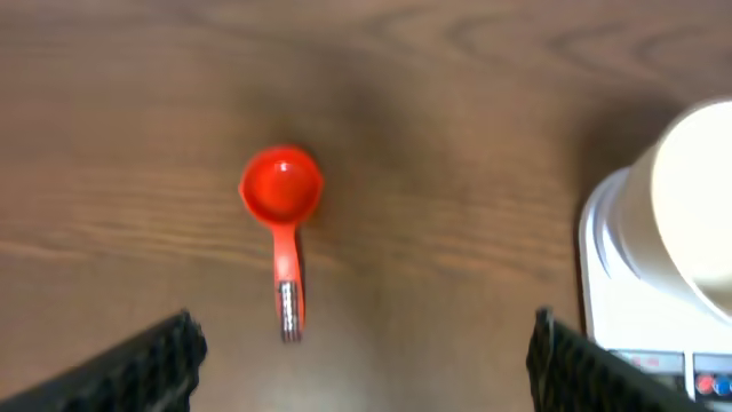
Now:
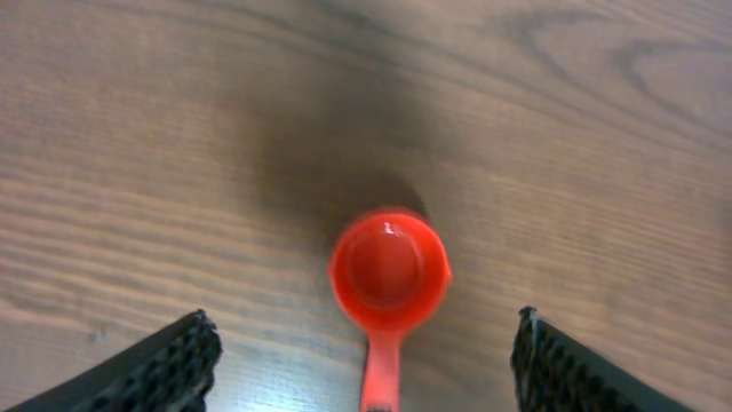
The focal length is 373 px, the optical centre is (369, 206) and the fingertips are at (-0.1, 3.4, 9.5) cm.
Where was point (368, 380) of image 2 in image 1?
[275, 261]
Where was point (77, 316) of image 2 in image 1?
[85, 250]
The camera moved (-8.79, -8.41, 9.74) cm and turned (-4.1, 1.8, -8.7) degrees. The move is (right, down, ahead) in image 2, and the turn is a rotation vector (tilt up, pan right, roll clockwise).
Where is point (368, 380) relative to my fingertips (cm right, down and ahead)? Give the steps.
Match in image 1: (275, 261)
Lens distortion: small
Corrected for the turn = (275, 261) rotated by (4.1, -1.8, 8.7) degrees = (258, 219)
Shift in y = 219 - 380 = -161 px
Pixels from centre = 219 - 206 = 13 px
Depth = (focal length · move down - pixels from centre · move ahead) / shift = (373 · (-8.41) - 13 · 9.74) / (-161) = (-3136.93 - 126.62) / (-161) = -3263.55 / (-161) = 20.3 cm
Right of the camera = (x - centre x) · depth / focal length = (368 - 369) · 20.3 / 373 = -0.1 cm
Down from the camera = (y - centre y) · depth / focal length = (380 - 206) · 20.3 / 373 = 9.5 cm
Offset = (right, down, depth) - fingertips = (-0.1, 9.5, 20.3) - (-0.1, 3.4, 9.5) = (0.0, 6.1, 10.8) cm
Would the fingertips close on that exact spot? no
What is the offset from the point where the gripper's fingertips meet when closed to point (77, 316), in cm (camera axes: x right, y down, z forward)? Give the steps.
Match in image 1: (85, 250)
Lens distortion: small
Corrected for the turn = (85, 250) rotated by (4.1, -1.8, 8.7) degrees = (65, 179)
Shift in y = 179 - 316 = -137 px
Pixels from centre = 179 - 206 = -27 px
Depth = (focal length · move down - pixels from centre · move ahead) / shift = (373 · (-8.41) - (-27) · 9.74) / (-137) = (-3136.93 - (-262.98)) / (-137) = -2873.95 / (-137) = 21.0 cm
Right of the camera ≈ -16.7 cm
Down from the camera ≈ 6.3 cm
Offset = (right, down, depth) - fingertips = (-16.7, 6.3, 21.0) - (-0.1, 3.4, 9.5) = (-16.6, 2.9, 11.5) cm
Would the fingertips close on that exact spot? no
